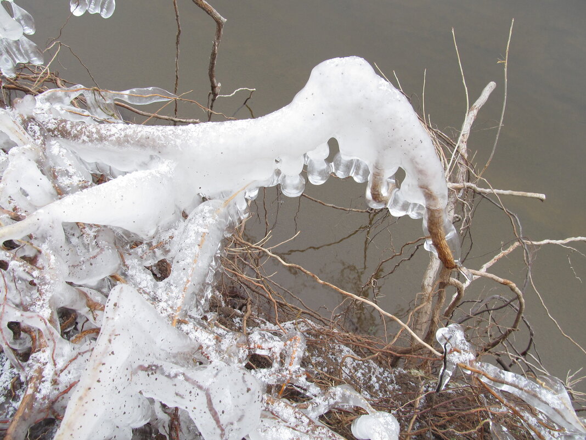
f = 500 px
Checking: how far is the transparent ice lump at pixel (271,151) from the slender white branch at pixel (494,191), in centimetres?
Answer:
The distance is about 44.8 centimetres.
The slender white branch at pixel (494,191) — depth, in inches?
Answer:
32.6 inches.
